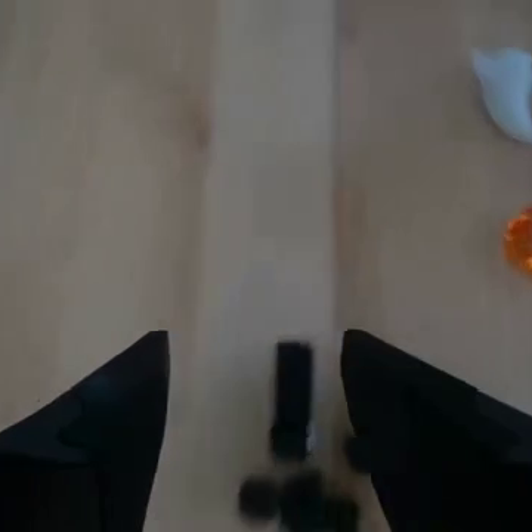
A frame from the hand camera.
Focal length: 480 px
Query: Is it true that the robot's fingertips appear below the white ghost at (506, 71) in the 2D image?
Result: yes
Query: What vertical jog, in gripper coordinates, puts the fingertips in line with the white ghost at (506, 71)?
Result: 2.4 in up
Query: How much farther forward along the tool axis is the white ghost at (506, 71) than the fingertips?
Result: 3.1 in
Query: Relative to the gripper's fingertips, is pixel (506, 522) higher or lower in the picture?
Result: lower
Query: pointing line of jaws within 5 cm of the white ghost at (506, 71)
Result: no
